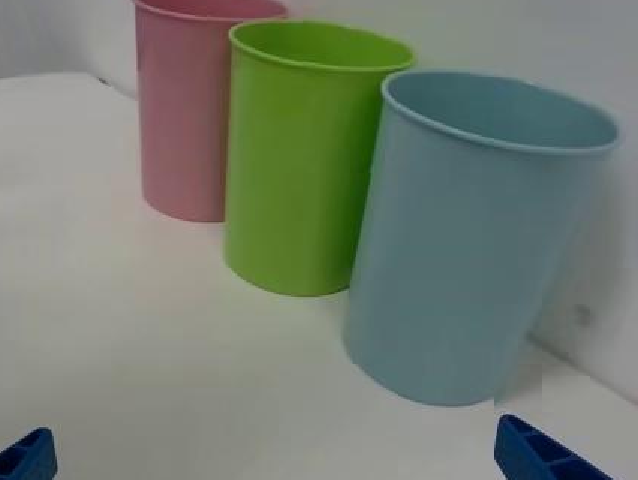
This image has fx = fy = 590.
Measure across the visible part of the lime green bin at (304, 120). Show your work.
Real size ~ 26.6 cm
Edge pixels: (316, 295), (322, 23)
Size in the image = sqrt((322 - 316)**2 + (295 - 23)**2) = 272 px
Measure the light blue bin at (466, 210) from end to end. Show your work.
Real size ~ 26.3 cm
Edge pixels: (453, 404), (505, 78)
Size in the image = sqrt((505 - 453)**2 + (404 - 78)**2) = 330 px
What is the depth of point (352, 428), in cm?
44.3
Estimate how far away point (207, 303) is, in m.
0.551
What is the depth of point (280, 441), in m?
0.425
